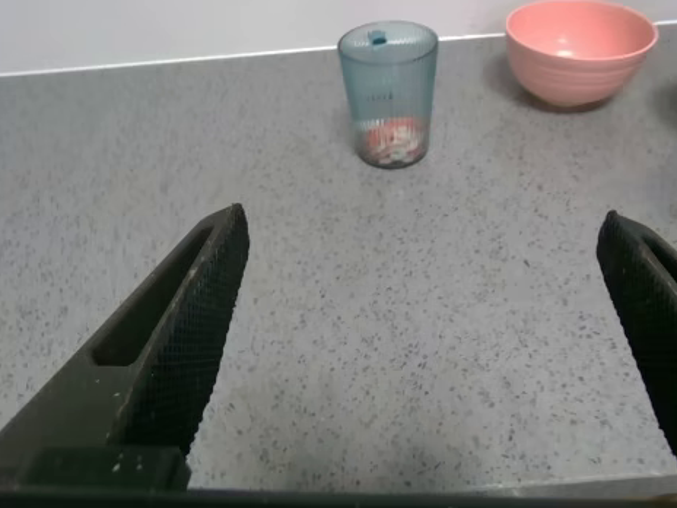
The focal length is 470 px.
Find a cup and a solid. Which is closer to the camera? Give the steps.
Cup: pixel (388, 72), depth ≈ 37.3 cm
Solid: pixel (390, 137), depth ≈ 42.3 cm
Depths: 37.3 < 42.3
Closer: cup
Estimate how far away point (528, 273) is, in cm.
35.4
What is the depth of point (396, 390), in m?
0.29
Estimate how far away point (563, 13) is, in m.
0.53
